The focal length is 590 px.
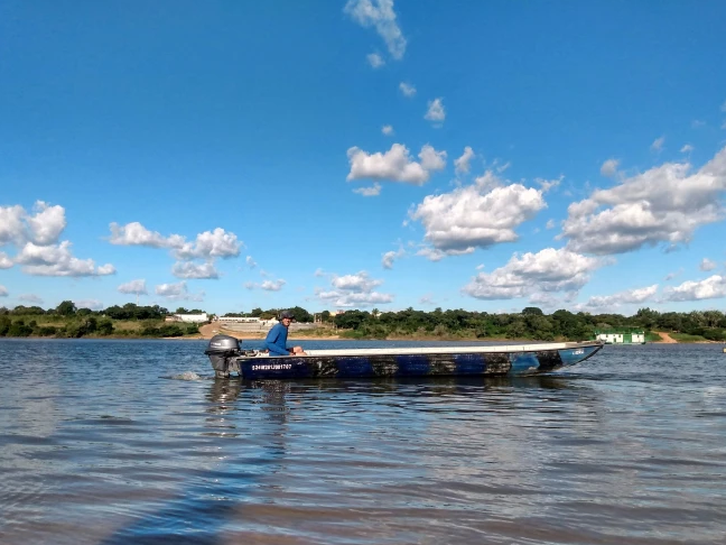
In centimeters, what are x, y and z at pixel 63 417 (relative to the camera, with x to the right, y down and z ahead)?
(-540, 262, 1063)

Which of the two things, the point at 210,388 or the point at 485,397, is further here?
the point at 210,388

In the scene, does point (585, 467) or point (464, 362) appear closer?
point (585, 467)

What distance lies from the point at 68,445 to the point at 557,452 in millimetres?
6440

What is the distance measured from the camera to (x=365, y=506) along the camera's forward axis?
5.06 m

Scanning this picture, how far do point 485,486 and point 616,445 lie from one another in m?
3.16

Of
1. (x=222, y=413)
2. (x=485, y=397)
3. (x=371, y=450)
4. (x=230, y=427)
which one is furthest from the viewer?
(x=485, y=397)

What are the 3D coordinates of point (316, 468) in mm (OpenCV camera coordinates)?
(-519, 2190, 6531)

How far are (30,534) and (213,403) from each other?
853cm

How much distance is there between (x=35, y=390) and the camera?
15605 mm

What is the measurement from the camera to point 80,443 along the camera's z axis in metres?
8.09

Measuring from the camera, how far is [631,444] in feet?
26.2

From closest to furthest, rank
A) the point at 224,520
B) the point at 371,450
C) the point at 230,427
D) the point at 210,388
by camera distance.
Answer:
1. the point at 224,520
2. the point at 371,450
3. the point at 230,427
4. the point at 210,388

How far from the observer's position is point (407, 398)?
1359 cm

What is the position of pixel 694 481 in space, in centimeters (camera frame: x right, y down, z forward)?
(341, 216, 594)

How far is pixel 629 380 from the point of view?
19.5m

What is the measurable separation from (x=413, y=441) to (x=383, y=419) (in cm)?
216

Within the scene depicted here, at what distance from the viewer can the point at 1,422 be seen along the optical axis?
10012 millimetres

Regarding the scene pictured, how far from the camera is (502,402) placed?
12823 mm

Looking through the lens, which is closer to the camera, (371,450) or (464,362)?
(371,450)

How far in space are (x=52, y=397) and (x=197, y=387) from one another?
3.83 meters

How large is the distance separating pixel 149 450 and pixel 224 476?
6.30ft

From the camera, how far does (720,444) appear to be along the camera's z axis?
8.01m
